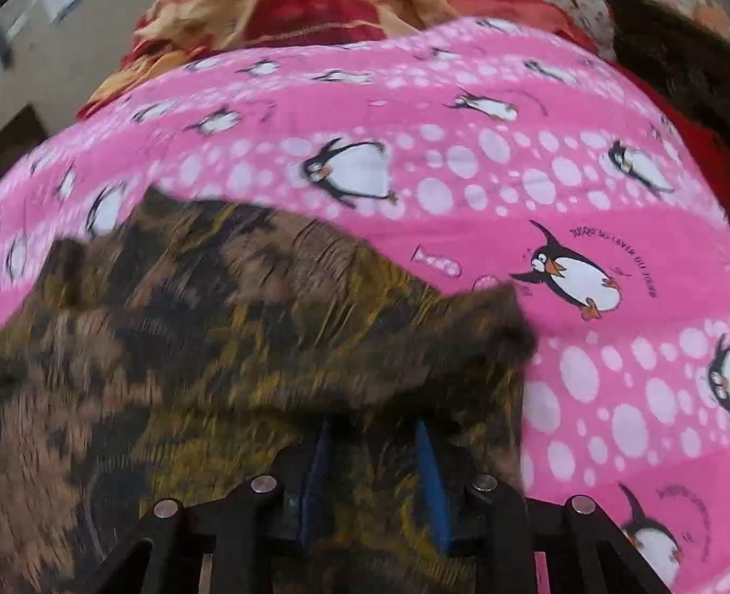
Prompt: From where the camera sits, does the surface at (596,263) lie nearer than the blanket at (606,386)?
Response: Nope

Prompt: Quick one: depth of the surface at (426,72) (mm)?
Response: Its depth is about 239 mm.

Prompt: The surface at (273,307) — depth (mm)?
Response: Estimated at 136 mm.

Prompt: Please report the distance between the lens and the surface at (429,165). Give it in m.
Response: Roughly 0.177 m from the viewpoint.

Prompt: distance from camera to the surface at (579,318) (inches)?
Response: Maybe 5.0 in.

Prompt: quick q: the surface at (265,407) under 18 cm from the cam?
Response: Yep

